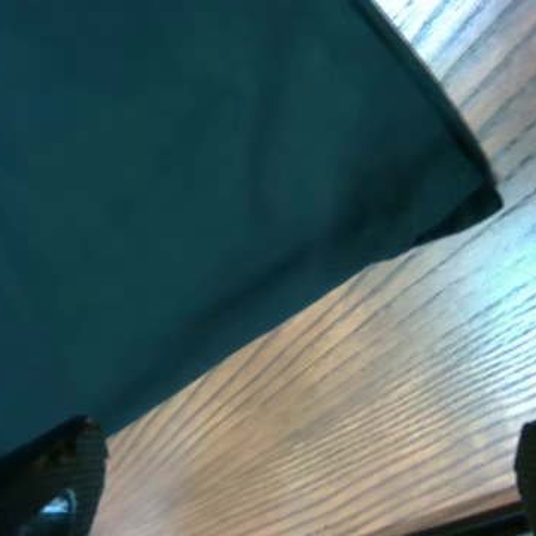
does the fabric at (133, 166) fall within 80 mm of gripper tips
Yes or no?
no
